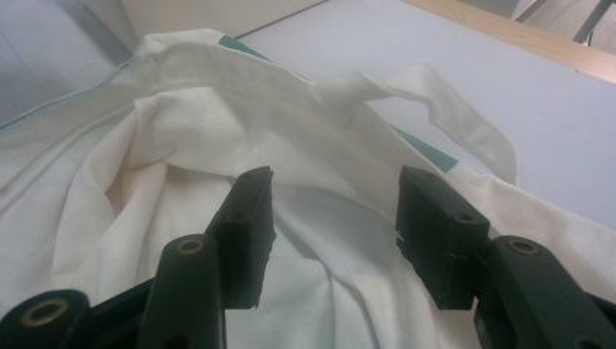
what's the real distance pixel column 301, row 282 to pixel column 356, row 204
Use centimeters.
Roughly 5.4 cm in a straight line.
Depth estimate for pixel column 384, row 256, please. Use centimeters.
Its depth is about 17.0 cm.
Please tell me whether pixel column 301, row 282 or pixel column 96, row 48 is farther from the camera.
Farther: pixel column 96, row 48
